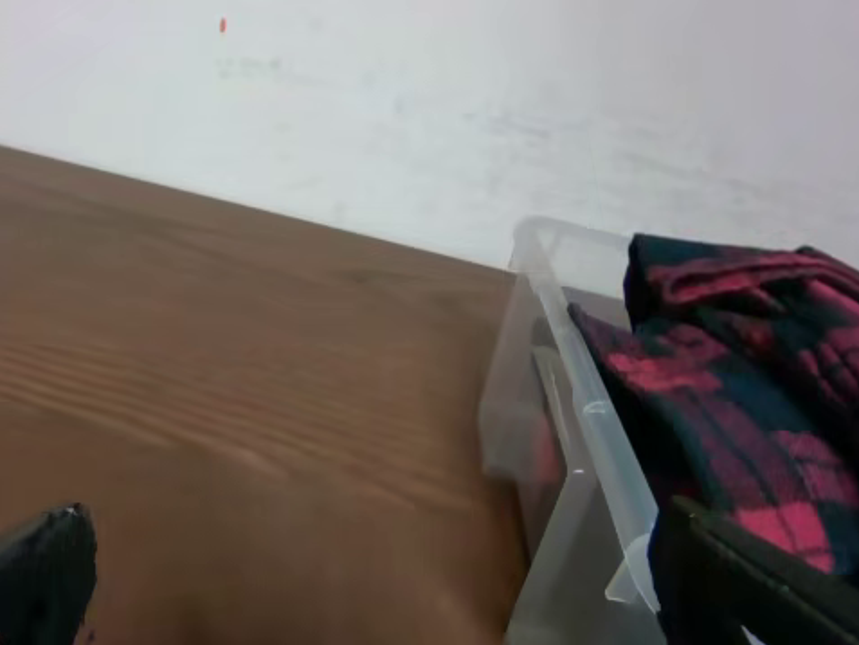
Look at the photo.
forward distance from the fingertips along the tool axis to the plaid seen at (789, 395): 0.108 meters.
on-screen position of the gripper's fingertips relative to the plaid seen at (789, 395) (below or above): Below.
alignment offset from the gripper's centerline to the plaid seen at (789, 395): Right: 0.157 meters, down: 0.044 meters.
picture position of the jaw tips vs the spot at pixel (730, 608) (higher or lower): Higher.
